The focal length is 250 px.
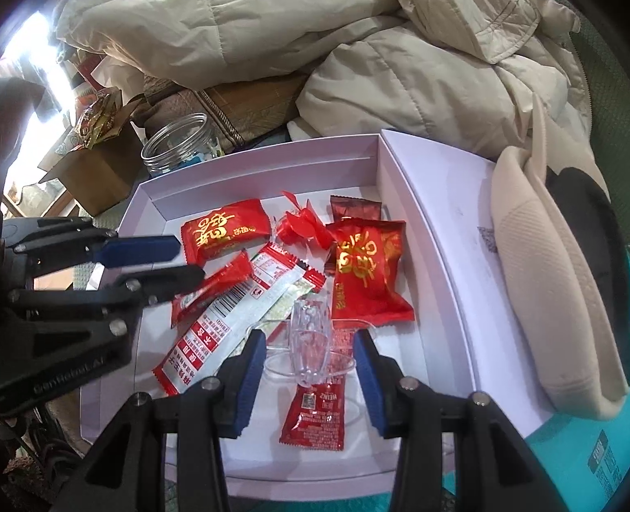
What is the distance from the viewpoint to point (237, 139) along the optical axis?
266 millimetres

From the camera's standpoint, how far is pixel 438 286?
0.12 metres

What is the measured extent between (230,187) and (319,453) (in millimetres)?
217

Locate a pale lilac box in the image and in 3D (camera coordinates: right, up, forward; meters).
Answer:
(441, 248), at (0.064, 0.004, 0.115)

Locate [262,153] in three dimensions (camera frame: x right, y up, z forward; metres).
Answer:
(-0.042, 0.083, 0.188)

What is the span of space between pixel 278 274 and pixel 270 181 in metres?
0.09

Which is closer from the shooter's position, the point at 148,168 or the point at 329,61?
the point at 148,168

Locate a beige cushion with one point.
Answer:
(556,293)

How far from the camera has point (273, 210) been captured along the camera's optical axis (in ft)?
0.71

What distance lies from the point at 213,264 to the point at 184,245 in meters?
0.04

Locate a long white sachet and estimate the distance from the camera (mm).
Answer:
(238, 322), 155 mm

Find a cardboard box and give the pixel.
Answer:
[91, 171]

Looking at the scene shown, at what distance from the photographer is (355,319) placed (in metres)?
0.15

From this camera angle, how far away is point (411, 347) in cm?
14.3

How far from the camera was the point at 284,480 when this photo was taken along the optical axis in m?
0.08

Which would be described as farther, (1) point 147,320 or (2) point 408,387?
(1) point 147,320

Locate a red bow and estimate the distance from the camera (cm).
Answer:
(303, 228), 16.9 cm

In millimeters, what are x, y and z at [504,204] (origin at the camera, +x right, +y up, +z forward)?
(104, 29, 106)

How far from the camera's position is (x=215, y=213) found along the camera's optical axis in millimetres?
192

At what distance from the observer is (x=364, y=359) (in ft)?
0.31

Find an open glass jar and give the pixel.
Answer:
(181, 144)

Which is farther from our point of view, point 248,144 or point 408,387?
point 248,144

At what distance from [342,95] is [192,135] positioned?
0.485 ft
